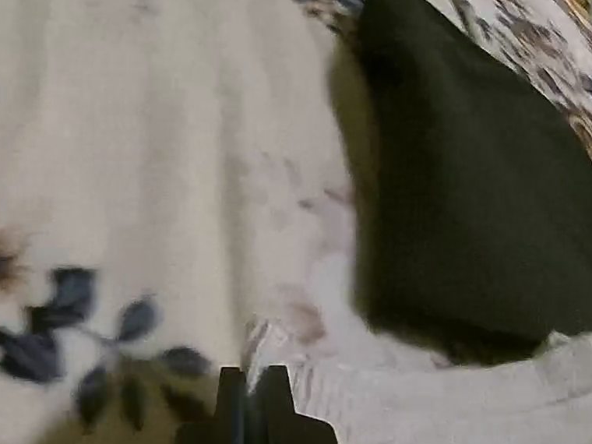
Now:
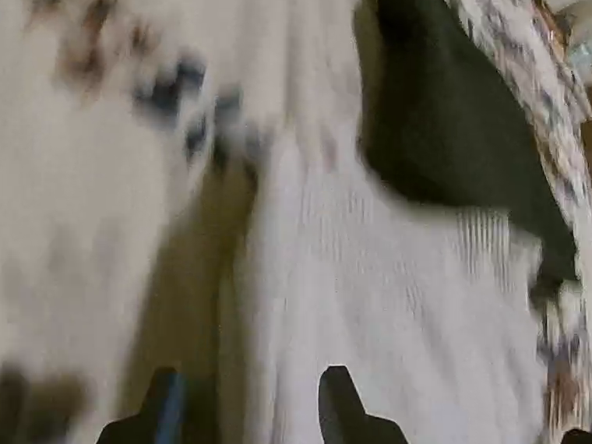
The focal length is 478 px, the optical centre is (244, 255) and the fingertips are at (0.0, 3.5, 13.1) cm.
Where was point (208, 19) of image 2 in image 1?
[95, 177]
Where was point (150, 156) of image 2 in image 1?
[27, 431]
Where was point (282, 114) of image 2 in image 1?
[223, 291]
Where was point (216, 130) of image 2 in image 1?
[121, 356]
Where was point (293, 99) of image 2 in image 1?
[238, 262]
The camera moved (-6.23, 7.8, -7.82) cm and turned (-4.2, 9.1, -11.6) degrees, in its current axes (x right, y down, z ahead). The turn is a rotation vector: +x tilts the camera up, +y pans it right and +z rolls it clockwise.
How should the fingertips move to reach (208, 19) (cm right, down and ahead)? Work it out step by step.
Match in image 1: (95, 177)
Lens distortion: noticeable, but triangulation still works here
Without the rotation = (95, 177) rotated by (4.2, -9.1, 11.6) degrees = (28, 96)
Shift in x = 28 - 208 = -180 px
Pixels from centre = 28 - 244 = -216 px
Depth = (focal length × move right - pixels from centre × move ahead) / shift = (478 × (-6.23) - (-216) × (-7.82)) / (-180) = (-2977.94 - 1689.12) / (-180) = -4667.06 / (-180) = 25.9 cm
Right of the camera ≈ -2.2 cm
Down from the camera ≈ -14.1 cm
Offset = (right, down, depth) - fingertips = (-2.2, -14.1, 25.9) - (0.0, 3.5, 13.1) = (-2.2, -17.6, 12.8) cm
Between the fingers? no
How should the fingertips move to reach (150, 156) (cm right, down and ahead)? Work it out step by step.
Match in image 1: (27, 431)
Lens distortion: too large to triangulate
Depth ≈ 21.1 cm
Right of the camera ≈ -4.3 cm
Down from the camera ≈ -4.5 cm
Offset = (right, down, depth) - fingertips = (-4.3, -4.5, 21.1) - (0.0, 3.5, 13.1) = (-4.3, -8.0, 8.0) cm
Between the fingers? no
